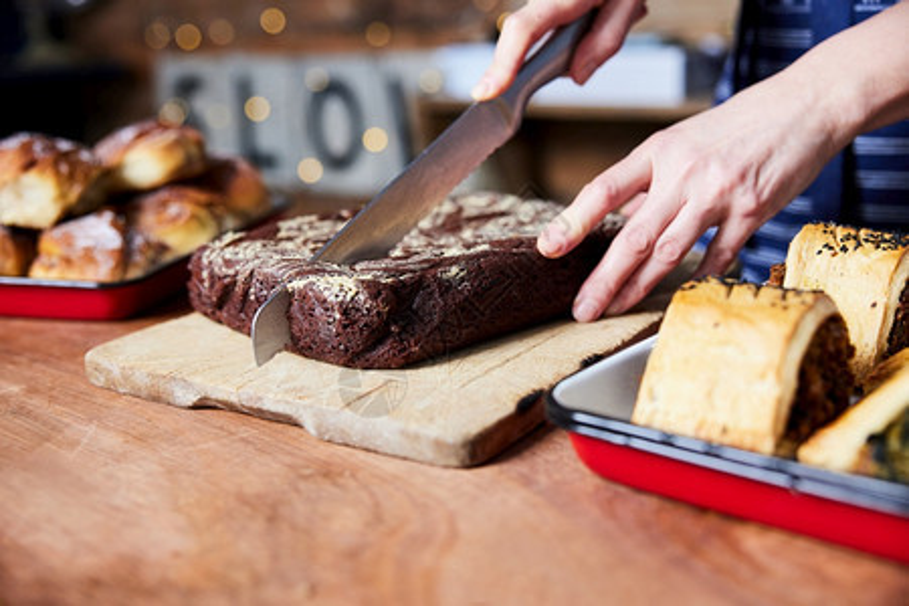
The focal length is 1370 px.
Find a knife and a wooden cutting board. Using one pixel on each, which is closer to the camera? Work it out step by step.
Knife: at (429, 176), depth ≈ 85.8 cm
Wooden cutting board: at (364, 398), depth ≈ 76.0 cm
Compare the depths: 76.0 < 85.8
Answer: wooden cutting board
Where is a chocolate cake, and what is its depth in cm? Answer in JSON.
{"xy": [400, 287], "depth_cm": 80.7}
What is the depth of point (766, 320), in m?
0.639
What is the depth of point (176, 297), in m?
1.033
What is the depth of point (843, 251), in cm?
74.5
